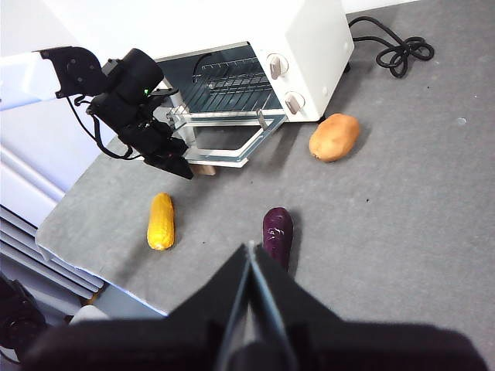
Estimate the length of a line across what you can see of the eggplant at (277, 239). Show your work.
Actual size ~ 4.2 cm
Edge pixels: (263, 239), (291, 239)
Size in pixels = 291 - 263 = 28 px
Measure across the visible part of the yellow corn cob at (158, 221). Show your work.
Actual size ~ 4.4 cm
Edge pixels: (148, 221), (173, 221)
Size in pixels = 173 - 148 = 25 px
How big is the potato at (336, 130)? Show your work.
Actual size ~ 8.1 cm
Edge pixels: (322, 160), (345, 114)
Size in pixels = sqrt((345 - 322)**2 + (160 - 114)**2) = 51 px
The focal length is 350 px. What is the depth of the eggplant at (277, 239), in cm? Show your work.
Distance = focal length * actual size / size in pixels = 350 * 4.2 / 28 = 52.5 cm
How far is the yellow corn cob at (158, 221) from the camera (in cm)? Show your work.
Distance = focal length * actual size / size in pixels = 350 * 4.4 / 25 = 61.6 cm
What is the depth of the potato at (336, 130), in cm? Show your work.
Distance = focal length * actual size / size in pixels = 350 * 8.1 / 51 = 55.6 cm
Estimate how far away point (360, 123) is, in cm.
60.0
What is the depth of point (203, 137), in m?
0.797
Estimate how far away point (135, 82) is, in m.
0.517
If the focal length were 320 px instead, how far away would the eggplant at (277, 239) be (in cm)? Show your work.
Distance = focal length * actual size / size in pixels = 320 * 4.2 / 28 = 48.0 cm
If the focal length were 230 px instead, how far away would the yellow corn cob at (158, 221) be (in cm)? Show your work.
Distance = focal length * actual size / size in pixels = 230 * 4.4 / 25 = 40.5 cm
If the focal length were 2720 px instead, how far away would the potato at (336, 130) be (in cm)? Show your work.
Distance = focal length * actual size / size in pixels = 2720 * 8.1 / 51 = 432.0 cm
